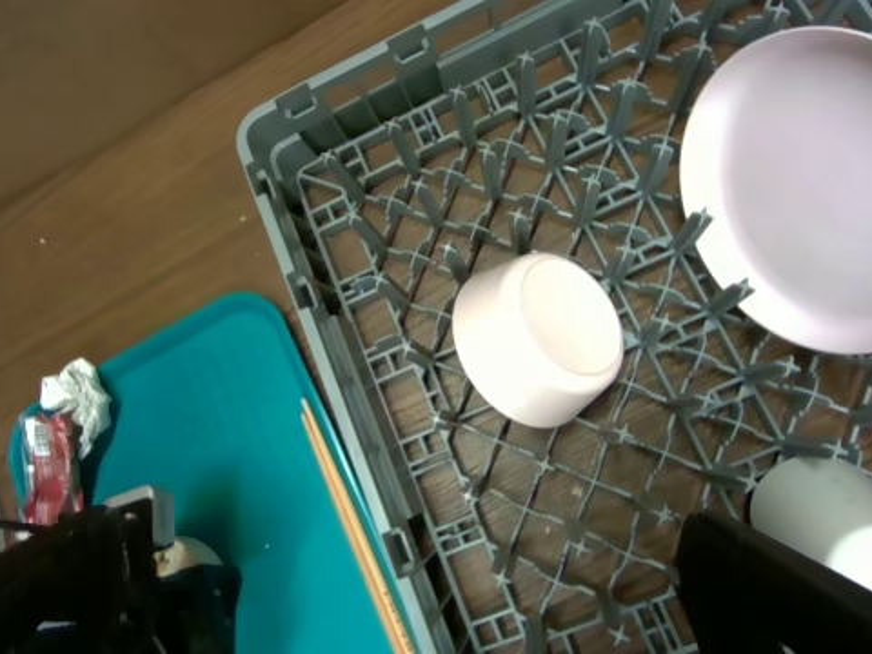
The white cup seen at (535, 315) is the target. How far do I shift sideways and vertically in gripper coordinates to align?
right 80 millimeters, down 74 millimeters
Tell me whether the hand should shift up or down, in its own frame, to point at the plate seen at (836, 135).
up
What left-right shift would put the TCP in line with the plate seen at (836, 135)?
right 233 millimeters
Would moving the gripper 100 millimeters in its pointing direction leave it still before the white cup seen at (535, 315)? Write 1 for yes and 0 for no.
1
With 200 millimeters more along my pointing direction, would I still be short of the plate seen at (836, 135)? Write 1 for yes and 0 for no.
1
